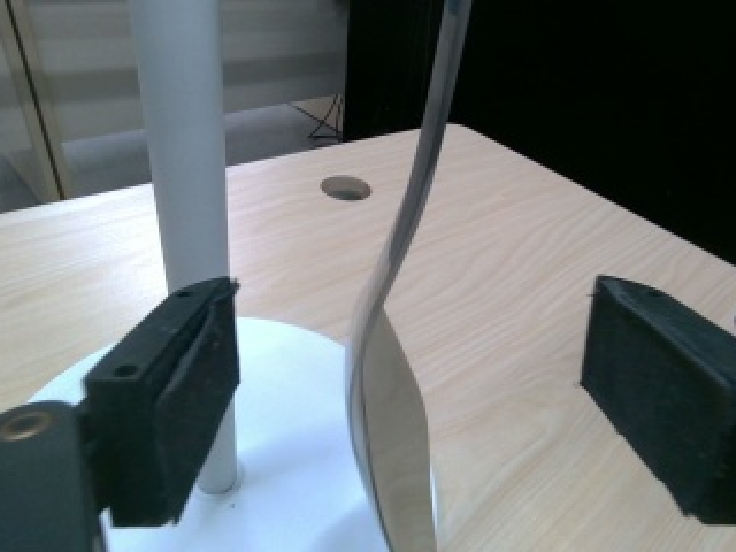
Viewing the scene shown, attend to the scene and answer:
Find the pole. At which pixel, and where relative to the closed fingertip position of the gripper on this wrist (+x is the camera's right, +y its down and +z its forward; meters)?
[178,148], offset (-0.054, -0.038, 0.006)

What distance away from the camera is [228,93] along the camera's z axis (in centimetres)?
148.1

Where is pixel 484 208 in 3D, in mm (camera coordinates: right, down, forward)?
(114, -67, 492)

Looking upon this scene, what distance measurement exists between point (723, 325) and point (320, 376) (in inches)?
12.88

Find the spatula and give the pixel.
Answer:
[415,208]

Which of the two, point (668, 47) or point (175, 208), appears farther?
point (668, 47)

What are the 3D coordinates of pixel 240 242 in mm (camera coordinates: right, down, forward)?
(-101, -26, 393)

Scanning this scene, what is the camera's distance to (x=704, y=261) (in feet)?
1.53

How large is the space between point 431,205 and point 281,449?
0.979 feet

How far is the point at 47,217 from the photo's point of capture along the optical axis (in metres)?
0.38

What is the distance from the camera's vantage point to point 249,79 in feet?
4.92

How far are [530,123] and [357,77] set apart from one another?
48.4 centimetres

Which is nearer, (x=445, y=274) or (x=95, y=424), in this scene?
(x=95, y=424)

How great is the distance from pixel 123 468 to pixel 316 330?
0.26m

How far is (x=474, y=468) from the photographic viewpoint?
0.27 meters

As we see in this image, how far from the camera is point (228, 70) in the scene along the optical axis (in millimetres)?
1441

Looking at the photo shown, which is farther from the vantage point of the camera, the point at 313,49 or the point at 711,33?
the point at 313,49

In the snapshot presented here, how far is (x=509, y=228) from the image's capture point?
0.47 metres

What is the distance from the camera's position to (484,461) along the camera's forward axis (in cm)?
27.0
